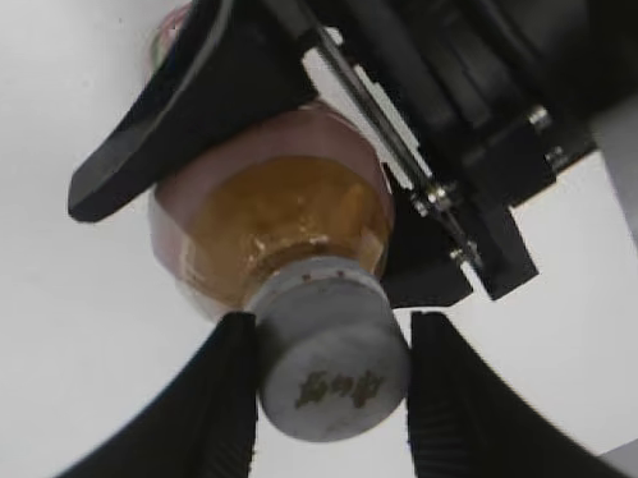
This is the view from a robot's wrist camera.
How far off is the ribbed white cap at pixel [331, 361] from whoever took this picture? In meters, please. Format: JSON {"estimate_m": 0.104}
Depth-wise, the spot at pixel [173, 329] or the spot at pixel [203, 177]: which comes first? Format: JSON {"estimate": "spot at pixel [203, 177]"}
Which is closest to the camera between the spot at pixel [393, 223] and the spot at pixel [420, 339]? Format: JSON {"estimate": "spot at pixel [420, 339]"}
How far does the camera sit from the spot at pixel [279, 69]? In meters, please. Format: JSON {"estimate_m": 0.123}
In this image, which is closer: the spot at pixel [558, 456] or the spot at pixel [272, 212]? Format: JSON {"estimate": "spot at pixel [558, 456]"}
